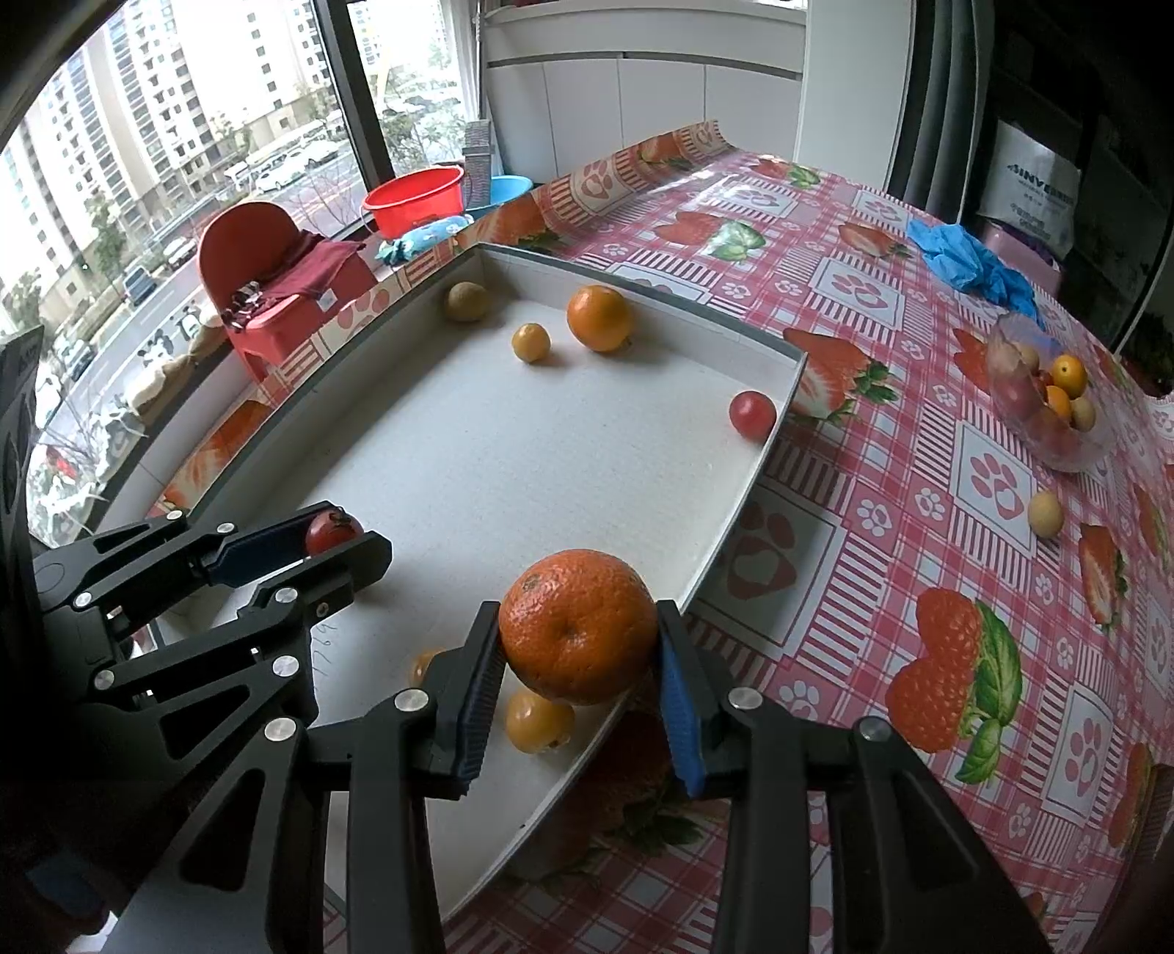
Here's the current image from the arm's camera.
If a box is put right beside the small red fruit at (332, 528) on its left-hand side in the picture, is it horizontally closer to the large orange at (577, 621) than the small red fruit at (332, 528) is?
No.
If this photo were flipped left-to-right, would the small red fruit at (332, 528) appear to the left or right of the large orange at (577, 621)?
Right.
